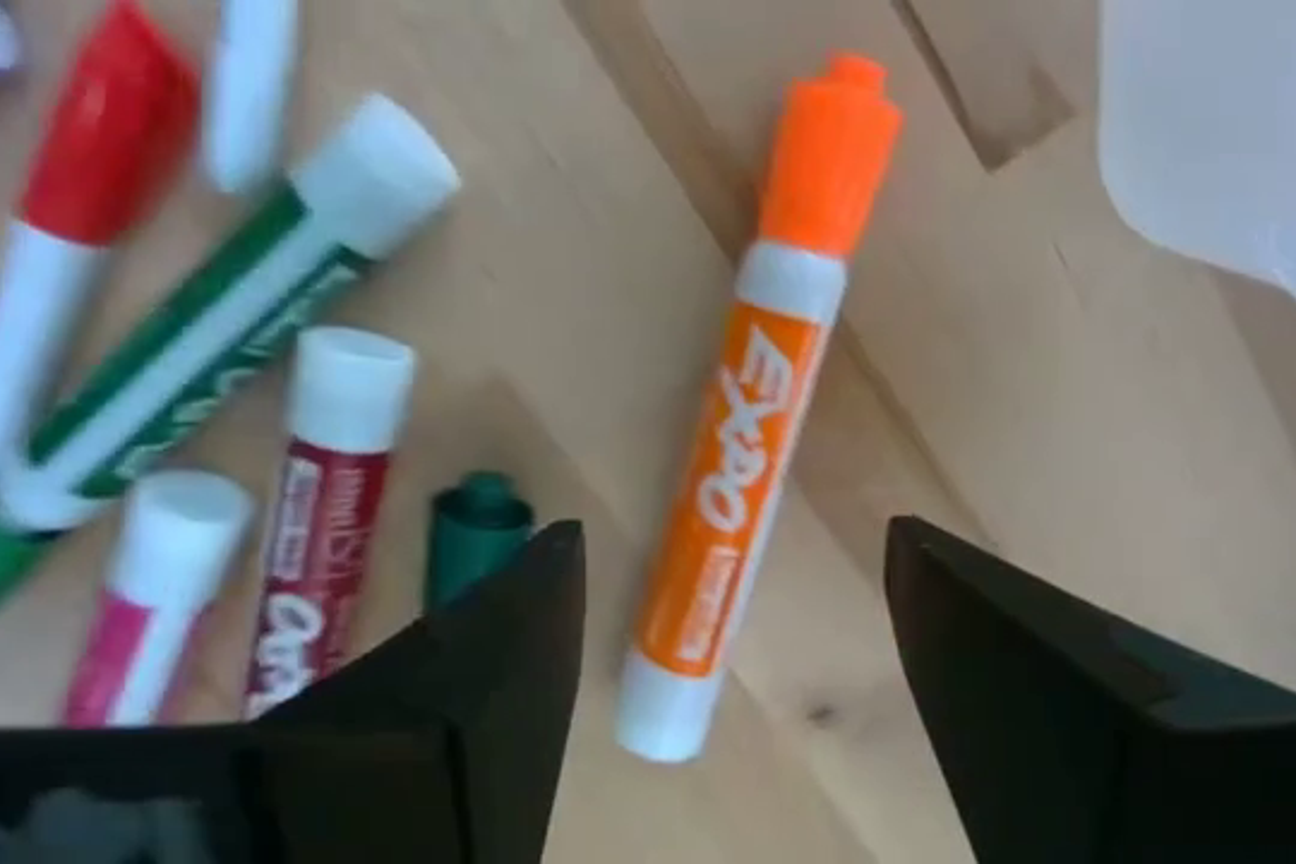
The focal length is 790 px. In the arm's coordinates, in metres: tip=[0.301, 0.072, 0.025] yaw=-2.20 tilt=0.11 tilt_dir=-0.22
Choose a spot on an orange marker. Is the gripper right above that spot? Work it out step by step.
Orange marker: pixel (759, 414)
Going straight down, the gripper lands at: (748, 512)
Gap right in the picture ≈ 0.002 m
Gap up in the picture ≈ 0.016 m
Picture right, in the arm's axes = (cos(yaw), sin(yaw)) = (cos(-2.20), sin(-2.20)) = (-0.589, -0.808)
Picture up, in the arm's axes = (-sin(yaw), cos(yaw)) = (0.808, -0.589)
Move = gap right × picture right + gap up × picture up = 0.002 × (-0.589, -0.808) + 0.016 × (0.808, -0.589) = (0.012, -0.011) m
Goal = tip + move = (0.301, 0.072) + (0.012, -0.011) = (0.313, 0.061) m
Length of the move = √(0.012² + (-0.011)²) = 0.016 m
Lined up (within 0.02 m)? 0.016 < 0.02, so yes
